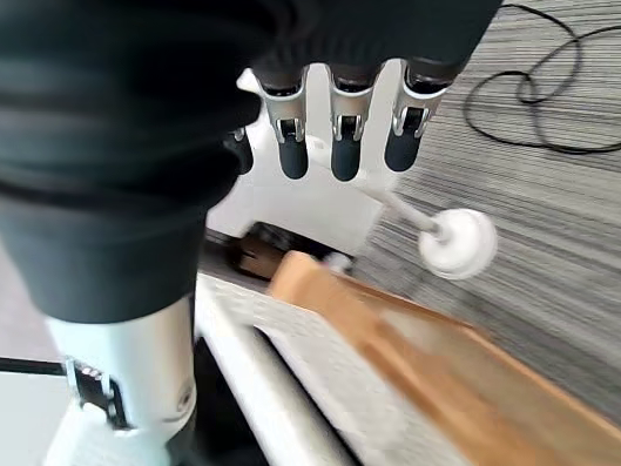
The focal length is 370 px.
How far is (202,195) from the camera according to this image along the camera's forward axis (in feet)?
0.190

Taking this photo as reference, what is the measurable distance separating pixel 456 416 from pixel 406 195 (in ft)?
2.082

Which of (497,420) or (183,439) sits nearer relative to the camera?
(183,439)

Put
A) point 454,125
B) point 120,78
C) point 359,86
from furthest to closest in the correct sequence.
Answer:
point 454,125, point 359,86, point 120,78

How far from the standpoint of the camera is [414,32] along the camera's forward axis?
0.083 meters

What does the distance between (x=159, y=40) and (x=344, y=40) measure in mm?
51

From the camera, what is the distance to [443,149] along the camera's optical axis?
2.497 ft

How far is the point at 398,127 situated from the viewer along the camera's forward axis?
0.529 feet

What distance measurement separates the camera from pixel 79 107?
4.2 cm

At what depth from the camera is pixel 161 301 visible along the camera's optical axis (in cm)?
6.1

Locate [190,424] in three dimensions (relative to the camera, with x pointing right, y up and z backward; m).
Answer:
(-0.027, -0.043, -0.081)

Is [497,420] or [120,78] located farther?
[497,420]

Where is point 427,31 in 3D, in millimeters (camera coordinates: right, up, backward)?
(25, 43, -82)

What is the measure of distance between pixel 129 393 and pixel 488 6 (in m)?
0.103

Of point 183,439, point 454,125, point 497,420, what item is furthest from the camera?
point 454,125

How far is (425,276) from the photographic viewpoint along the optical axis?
706mm

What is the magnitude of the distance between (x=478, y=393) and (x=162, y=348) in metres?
0.209

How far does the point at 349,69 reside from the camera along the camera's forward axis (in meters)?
0.120

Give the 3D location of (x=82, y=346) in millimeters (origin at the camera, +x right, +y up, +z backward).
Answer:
(-38, -19, -60)

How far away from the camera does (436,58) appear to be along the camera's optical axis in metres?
0.093

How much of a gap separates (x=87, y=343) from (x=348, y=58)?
0.082m

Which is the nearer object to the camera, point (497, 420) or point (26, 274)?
point (26, 274)
